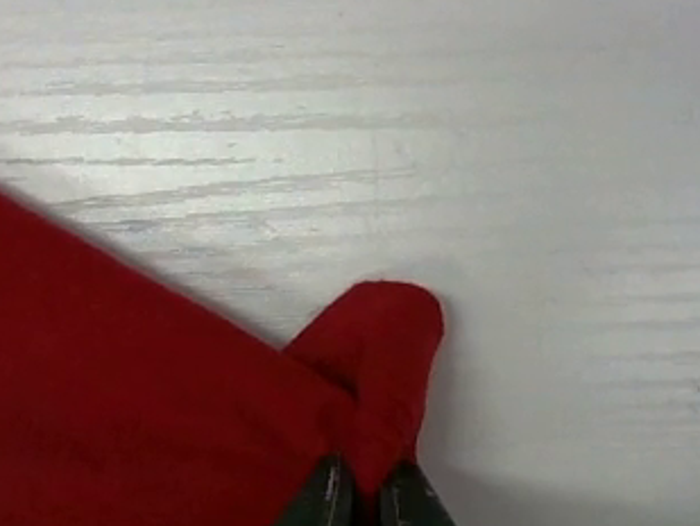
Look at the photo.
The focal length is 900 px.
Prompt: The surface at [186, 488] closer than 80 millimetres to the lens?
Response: no

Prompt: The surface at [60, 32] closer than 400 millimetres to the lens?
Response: yes

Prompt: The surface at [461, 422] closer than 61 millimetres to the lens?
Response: no

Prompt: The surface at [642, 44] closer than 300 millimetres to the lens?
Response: yes

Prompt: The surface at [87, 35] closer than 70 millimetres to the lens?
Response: no

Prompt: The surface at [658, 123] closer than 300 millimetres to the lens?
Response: yes

